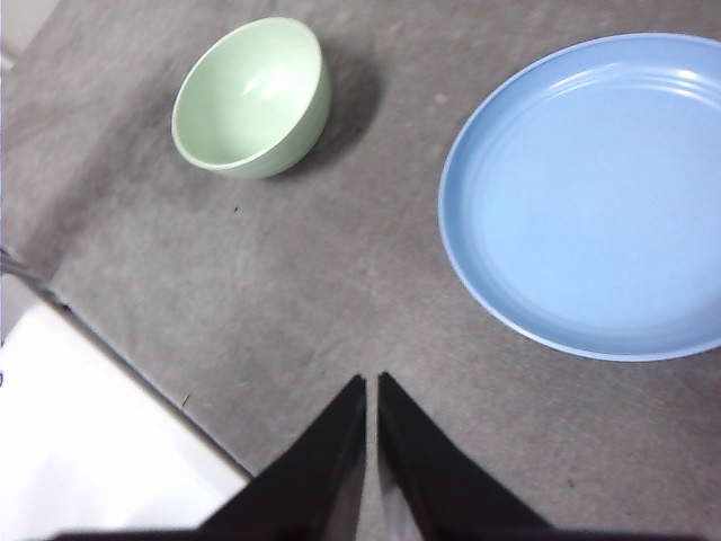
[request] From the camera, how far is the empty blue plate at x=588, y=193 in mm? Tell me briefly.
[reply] About 313 mm from the camera.
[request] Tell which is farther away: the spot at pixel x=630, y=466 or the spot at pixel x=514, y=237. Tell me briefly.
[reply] The spot at pixel x=514, y=237 lies farther out.
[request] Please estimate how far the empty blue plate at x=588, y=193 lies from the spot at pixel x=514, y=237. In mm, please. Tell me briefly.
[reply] It's about 51 mm.
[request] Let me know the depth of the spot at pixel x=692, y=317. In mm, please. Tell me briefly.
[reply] Looks like 262 mm.
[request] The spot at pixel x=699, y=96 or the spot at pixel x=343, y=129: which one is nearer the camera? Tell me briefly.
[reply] The spot at pixel x=699, y=96 is closer.
